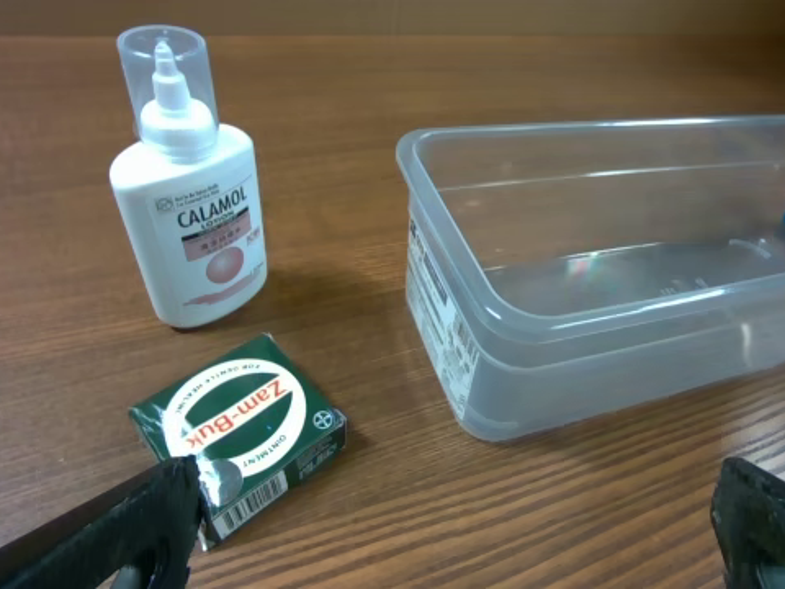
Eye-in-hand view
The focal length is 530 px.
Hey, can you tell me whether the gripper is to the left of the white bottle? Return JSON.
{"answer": false}
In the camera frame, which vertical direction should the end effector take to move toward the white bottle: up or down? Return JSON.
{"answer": "up"}
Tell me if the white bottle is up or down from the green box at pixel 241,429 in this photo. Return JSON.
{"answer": "up"}
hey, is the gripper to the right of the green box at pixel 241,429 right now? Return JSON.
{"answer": true}
